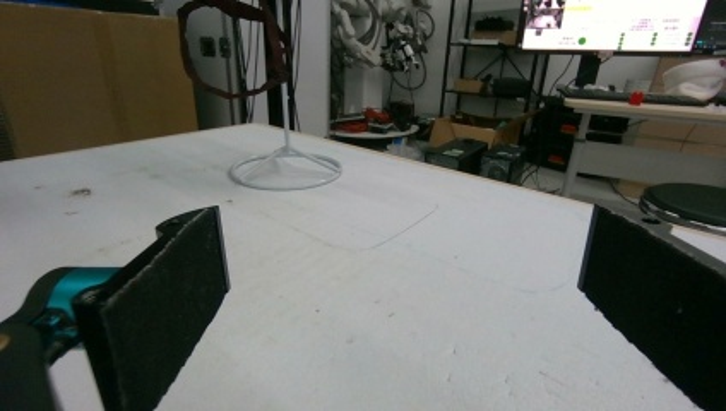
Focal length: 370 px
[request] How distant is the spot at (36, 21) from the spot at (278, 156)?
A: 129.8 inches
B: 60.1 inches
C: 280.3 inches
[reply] B: 60.1 inches
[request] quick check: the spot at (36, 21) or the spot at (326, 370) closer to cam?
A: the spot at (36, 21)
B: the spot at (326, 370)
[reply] B: the spot at (326, 370)
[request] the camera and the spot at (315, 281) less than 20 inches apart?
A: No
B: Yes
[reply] B: Yes
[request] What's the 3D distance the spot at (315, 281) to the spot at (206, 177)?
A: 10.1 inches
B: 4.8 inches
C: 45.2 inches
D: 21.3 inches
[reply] A: 10.1 inches
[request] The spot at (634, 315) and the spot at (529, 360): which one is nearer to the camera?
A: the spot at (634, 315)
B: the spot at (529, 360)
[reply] A: the spot at (634, 315)
